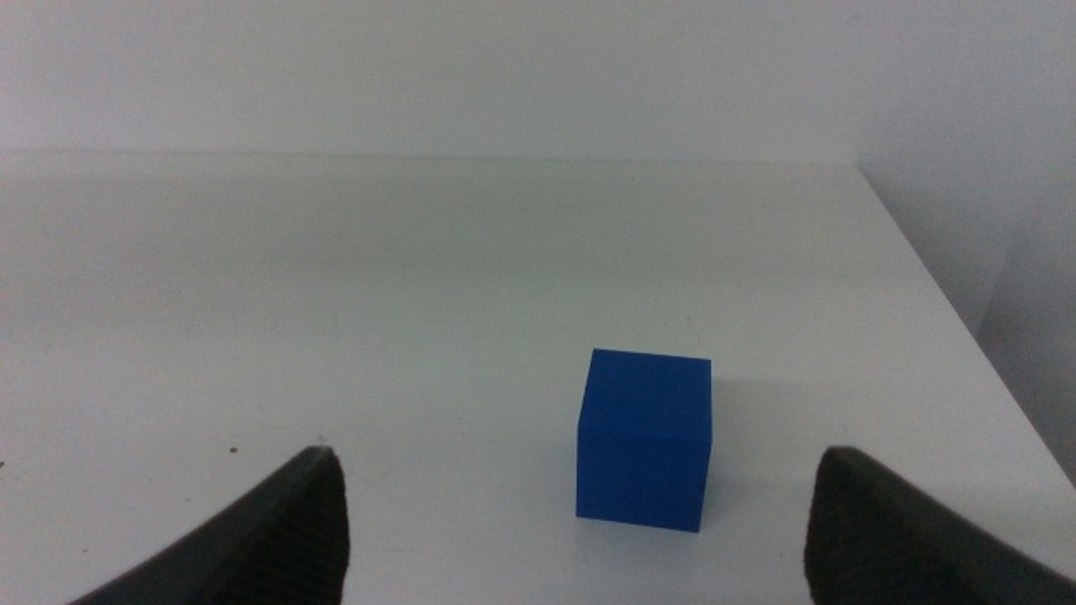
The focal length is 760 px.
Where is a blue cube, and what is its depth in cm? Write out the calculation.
Position in the image: (643, 439)
Endpoints: (636, 523), (652, 356)
Size in pixels = sqrt((652 - 636)^2 + (523 - 356)^2) = 168 px
Real size ≈ 6.7 cm
Distance = focal length * real size / size in pixels = 760 * 6.7 / 168 = 30.3 cm
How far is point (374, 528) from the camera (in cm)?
30.9
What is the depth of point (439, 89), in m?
0.61
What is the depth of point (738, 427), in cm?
36.1
